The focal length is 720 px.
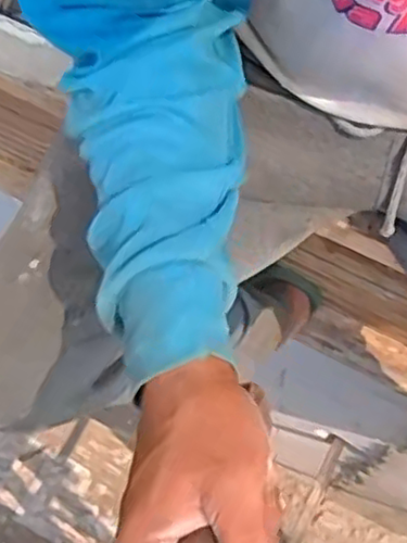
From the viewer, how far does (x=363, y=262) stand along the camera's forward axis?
2.466ft

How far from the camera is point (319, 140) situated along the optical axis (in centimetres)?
49.4

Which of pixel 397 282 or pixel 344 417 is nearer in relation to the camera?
pixel 397 282

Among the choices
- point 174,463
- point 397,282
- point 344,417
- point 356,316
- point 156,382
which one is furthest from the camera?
point 344,417

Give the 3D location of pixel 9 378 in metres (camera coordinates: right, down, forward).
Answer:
(-0.139, 0.076, 0.526)

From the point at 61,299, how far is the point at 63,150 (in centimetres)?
11.2

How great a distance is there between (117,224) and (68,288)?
0.545ft

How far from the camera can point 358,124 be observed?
470 mm

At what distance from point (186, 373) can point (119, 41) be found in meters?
0.175

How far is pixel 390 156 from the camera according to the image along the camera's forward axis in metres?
0.482

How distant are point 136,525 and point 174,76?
22.8 cm

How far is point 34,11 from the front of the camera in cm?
38.9

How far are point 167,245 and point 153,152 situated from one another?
0.056 meters

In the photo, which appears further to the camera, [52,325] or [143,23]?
[52,325]

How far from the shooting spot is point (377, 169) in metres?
0.485

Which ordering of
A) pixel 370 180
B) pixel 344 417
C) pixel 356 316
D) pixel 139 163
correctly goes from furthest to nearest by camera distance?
1. pixel 344 417
2. pixel 356 316
3. pixel 370 180
4. pixel 139 163

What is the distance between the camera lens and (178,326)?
0.329 m

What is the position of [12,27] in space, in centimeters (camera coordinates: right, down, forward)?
(-18.5, -23.7, 69.7)

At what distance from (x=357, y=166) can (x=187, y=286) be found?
0.202 metres

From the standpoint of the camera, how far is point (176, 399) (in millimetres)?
313

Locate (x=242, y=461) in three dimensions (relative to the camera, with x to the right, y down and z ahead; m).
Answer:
(0.016, 0.077, 0.296)

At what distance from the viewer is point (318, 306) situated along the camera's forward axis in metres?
0.920

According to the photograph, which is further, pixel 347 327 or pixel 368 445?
pixel 368 445
